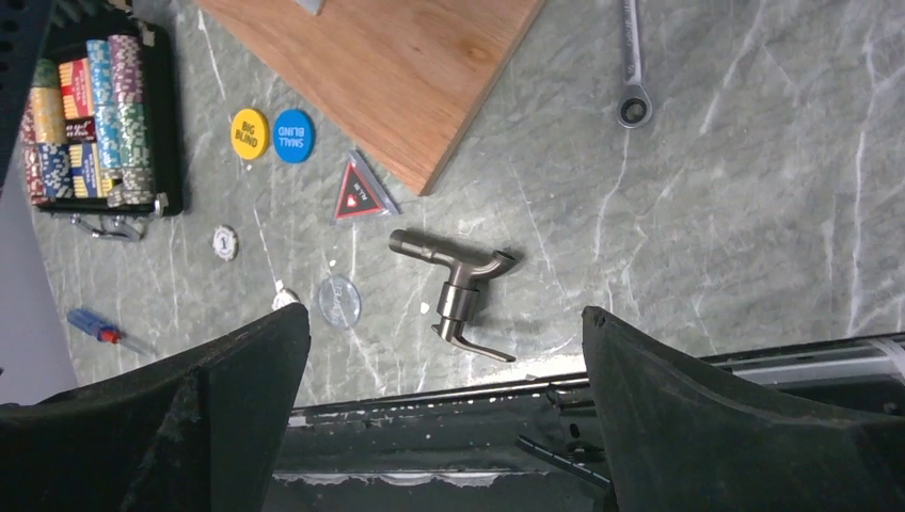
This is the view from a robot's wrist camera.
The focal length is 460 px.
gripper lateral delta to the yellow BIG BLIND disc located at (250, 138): 0.207 m left
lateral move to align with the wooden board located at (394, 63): 0.048 m left
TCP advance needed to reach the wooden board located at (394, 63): 0.267 m
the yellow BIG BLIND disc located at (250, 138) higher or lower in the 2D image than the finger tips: higher
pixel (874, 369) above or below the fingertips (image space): below
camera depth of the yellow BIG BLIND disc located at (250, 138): 0.462 m
